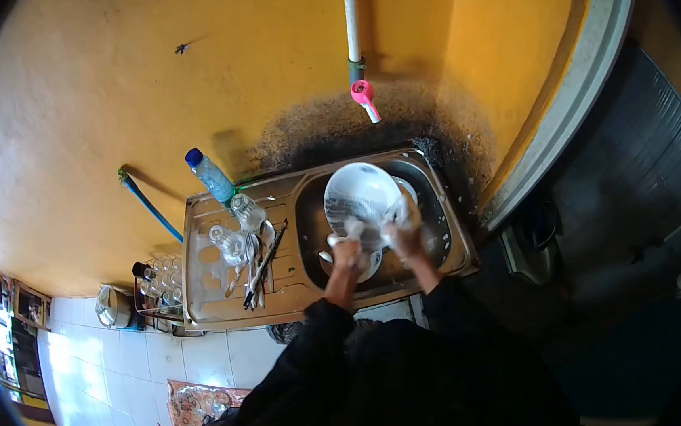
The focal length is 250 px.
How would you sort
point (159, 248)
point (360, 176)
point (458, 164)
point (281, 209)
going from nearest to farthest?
point (360, 176) < point (458, 164) < point (281, 209) < point (159, 248)

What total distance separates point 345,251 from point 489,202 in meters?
0.341

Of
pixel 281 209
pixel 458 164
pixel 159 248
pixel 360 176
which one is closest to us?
pixel 360 176

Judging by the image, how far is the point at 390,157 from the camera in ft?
2.276

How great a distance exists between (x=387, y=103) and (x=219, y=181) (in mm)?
449

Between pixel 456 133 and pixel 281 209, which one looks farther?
pixel 281 209

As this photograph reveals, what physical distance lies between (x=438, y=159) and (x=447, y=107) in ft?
0.495

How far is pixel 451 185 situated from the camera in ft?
1.984

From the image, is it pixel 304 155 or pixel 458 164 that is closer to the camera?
pixel 458 164

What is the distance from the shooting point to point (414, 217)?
41.7 cm

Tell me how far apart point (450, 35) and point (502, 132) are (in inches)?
9.44

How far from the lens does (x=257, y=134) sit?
54.2 centimetres

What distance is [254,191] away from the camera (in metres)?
0.728

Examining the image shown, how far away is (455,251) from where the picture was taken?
20.85 inches

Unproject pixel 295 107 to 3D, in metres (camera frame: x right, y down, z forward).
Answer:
(-0.098, -0.229, 0.502)

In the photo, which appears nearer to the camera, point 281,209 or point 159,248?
point 281,209

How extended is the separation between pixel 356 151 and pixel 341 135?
8.4 centimetres

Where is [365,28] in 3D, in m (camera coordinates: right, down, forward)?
(0.048, -0.342, 0.370)

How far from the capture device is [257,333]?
1260 mm

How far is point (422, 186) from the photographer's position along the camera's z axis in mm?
658

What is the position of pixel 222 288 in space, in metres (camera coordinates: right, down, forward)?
(-0.293, 0.190, 0.554)

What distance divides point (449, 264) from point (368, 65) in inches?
18.20

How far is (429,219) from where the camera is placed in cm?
64.9
